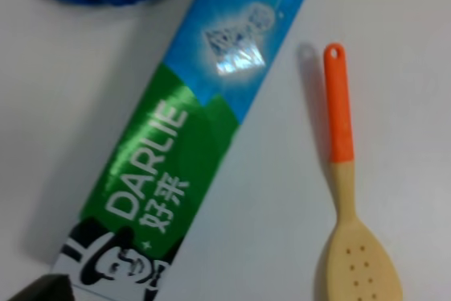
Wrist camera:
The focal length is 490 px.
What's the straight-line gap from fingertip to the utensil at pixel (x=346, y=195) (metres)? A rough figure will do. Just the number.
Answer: 0.19
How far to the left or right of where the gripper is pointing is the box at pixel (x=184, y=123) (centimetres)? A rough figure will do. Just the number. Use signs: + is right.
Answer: -4
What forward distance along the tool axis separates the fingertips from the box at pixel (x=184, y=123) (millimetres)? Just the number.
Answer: 141
